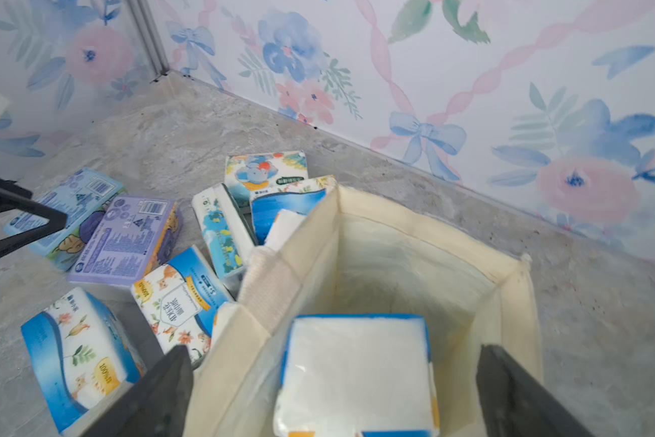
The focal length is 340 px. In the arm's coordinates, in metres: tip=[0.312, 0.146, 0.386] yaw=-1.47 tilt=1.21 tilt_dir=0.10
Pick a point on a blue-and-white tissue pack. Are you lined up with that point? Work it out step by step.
Blue-and-white tissue pack: at (355, 413)
Spot straight below the gripper: (339, 432)
Error right in the image ~ 0.009 m
Error up in the image ~ 0.008 m
Image right, in the arm's axes = (cos(yaw), sin(yaw)) = (cos(-1.47), sin(-1.47)) = (0.101, -0.995)
Image up, in the arm's axes = (-sin(yaw), cos(yaw)) = (0.995, 0.101)
Move = error right * image right + error up * image up = 0.009 * (0.101, -0.995) + 0.008 * (0.995, 0.101) = (0.009, -0.008) m
New position = tip + move = (0.312, 0.146) + (0.009, -0.008) = (0.321, 0.138) m
Length of the move = sqrt(0.009**2 + (-0.008)**2) = 0.012 m
Lined up (within 0.02 m)? 0.012 < 0.02, so yes
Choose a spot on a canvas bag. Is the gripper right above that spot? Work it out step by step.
Canvas bag: at (369, 257)
Spot straight below the gripper: (339, 432)
Error right in the image ~ 0.024 m
Error up in the image ~ 0.122 m
Image right, in the arm's axes = (cos(yaw), sin(yaw)) = (cos(-1.47), sin(-1.47)) = (0.101, -0.995)
Image up, in the arm's axes = (-sin(yaw), cos(yaw)) = (0.995, 0.101)
Move = error right * image right + error up * image up = 0.024 * (0.101, -0.995) + 0.122 * (0.995, 0.101) = (0.124, -0.012) m
New position = tip + move = (0.312, 0.146) + (0.124, -0.012) = (0.436, 0.134) m
Length of the move = sqrt(0.124**2 + (-0.012)**2) = 0.125 m
Lined up (within 0.02 m)? 0.125 >= 0.02, so no
